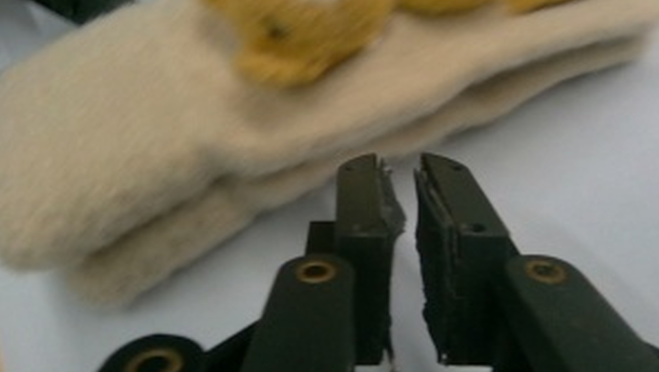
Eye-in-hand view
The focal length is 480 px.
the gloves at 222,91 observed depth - 129 millimetres
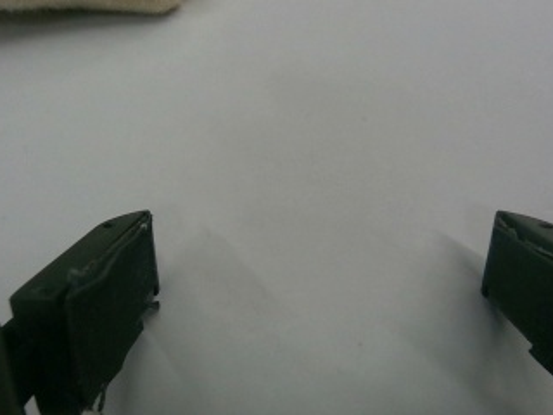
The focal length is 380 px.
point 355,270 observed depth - 103 millimetres
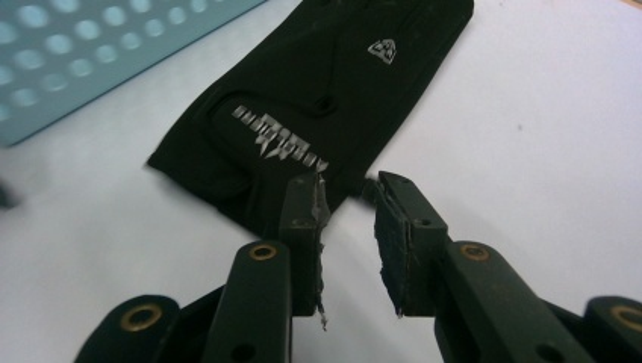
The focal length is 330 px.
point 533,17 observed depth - 209 millimetres
